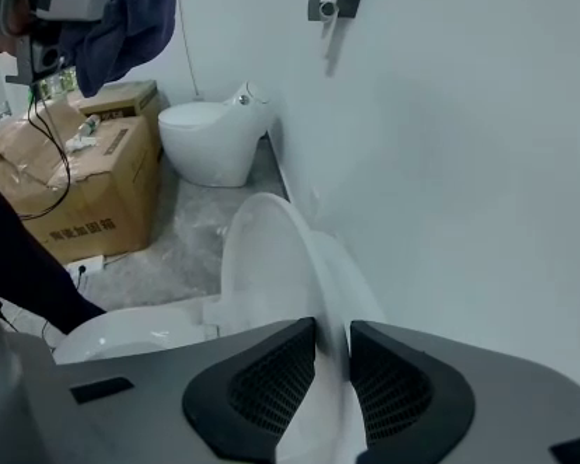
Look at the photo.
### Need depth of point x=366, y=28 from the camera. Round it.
I'd estimate 14 in.

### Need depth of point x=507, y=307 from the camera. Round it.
I'd estimate 7 in.

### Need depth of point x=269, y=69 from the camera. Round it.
I'd estimate 51 in.

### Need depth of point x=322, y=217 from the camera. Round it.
I'd estimate 31 in.

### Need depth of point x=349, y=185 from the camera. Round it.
I'd estimate 22 in.

